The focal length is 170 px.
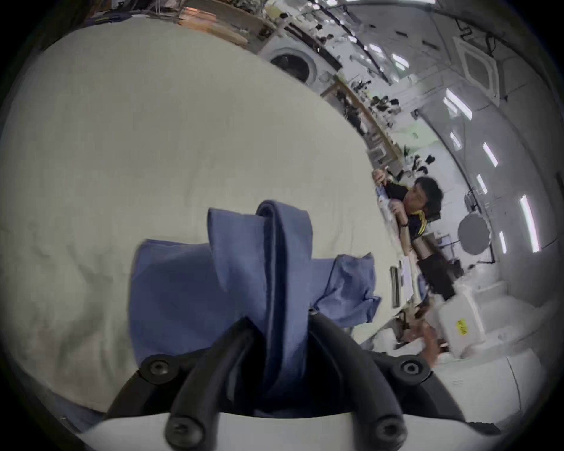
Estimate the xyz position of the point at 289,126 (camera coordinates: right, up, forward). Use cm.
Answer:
(2.1, 26.6, 40.5)

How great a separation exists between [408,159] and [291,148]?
14.345 ft

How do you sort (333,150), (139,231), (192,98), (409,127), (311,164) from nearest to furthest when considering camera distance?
1. (139,231)
2. (192,98)
3. (311,164)
4. (333,150)
5. (409,127)

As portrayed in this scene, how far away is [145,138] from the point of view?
15.9 centimetres

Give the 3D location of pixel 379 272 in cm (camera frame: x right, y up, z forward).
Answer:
(31.5, -15.2, 47.4)

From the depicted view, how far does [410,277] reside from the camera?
69.4 centimetres

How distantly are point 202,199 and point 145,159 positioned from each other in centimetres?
9.6

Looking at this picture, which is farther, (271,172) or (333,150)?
(333,150)

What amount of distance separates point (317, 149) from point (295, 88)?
0.416 meters

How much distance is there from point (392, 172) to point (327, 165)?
4160 mm

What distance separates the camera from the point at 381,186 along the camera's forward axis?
855 millimetres

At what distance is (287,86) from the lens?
54.2 cm

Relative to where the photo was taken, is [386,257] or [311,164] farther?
[386,257]

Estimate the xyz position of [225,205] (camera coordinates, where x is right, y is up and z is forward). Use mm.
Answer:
(-76, 27, 217)

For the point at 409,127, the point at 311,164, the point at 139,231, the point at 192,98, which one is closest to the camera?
the point at 139,231

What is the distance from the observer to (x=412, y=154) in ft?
10.248

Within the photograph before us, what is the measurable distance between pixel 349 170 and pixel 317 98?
52.6 cm

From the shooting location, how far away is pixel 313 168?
40.1cm

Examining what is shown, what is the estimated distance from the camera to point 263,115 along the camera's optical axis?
344 mm

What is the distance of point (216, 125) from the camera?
246mm

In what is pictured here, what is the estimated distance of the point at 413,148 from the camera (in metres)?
3.496

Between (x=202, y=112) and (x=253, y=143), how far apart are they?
114 mm

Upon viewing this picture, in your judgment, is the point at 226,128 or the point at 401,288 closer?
the point at 226,128
